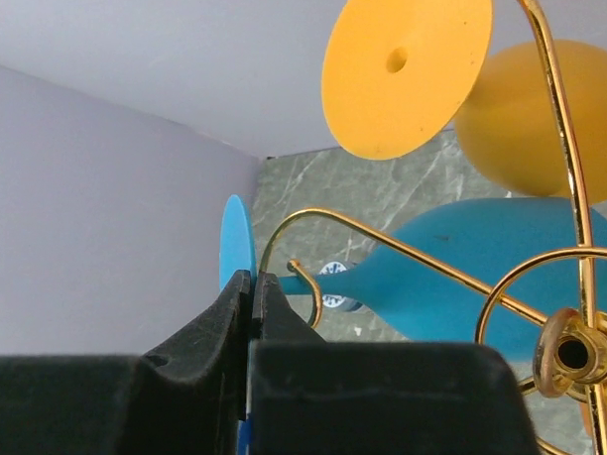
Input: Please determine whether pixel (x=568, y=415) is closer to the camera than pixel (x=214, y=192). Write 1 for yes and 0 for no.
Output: 1
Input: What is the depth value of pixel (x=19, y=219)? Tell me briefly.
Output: 24.5 inches, roughly.
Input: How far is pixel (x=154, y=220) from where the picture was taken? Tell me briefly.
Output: Somewhere near 29.9 inches.
